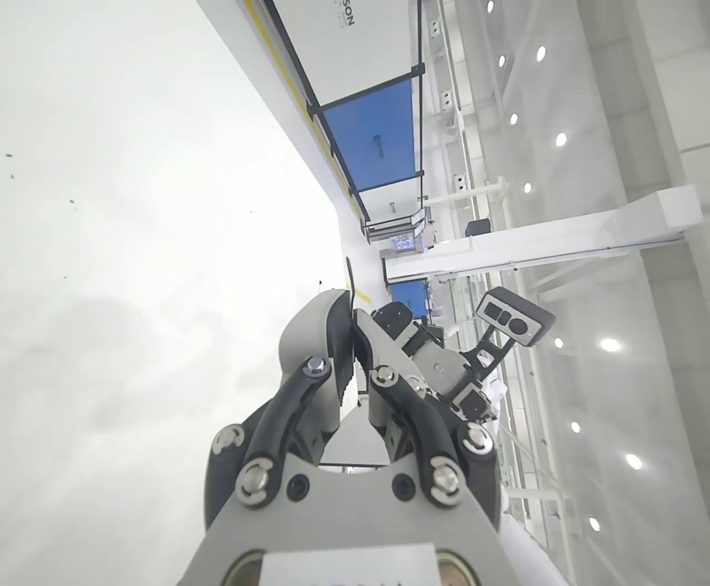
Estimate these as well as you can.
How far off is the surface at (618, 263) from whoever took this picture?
8.7 ft.
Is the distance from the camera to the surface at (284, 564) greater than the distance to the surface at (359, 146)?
no
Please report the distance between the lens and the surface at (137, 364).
Its depth is about 0.6 ft.
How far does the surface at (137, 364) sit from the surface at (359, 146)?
Just about 10.1 ft.
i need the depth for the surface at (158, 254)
Its depth is about 0.7 ft.
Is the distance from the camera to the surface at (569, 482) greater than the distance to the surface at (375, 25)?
yes
